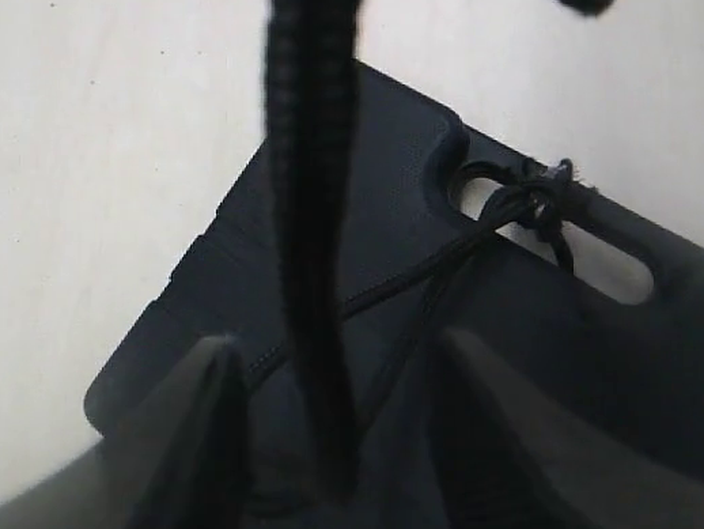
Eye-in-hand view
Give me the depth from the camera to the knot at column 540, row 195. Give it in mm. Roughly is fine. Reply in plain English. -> It's 278 millimeters away.
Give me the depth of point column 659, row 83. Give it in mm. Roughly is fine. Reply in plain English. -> It's 334 millimeters away.
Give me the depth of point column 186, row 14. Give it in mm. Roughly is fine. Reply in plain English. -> It's 403 millimeters away.
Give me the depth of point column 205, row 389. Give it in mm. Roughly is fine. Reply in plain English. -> It's 94 millimeters away.
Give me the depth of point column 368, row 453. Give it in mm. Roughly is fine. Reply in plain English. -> It's 269 millimeters away.
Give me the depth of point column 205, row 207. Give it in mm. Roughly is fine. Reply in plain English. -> It's 374 millimeters away.
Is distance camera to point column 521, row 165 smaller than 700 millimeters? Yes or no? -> yes
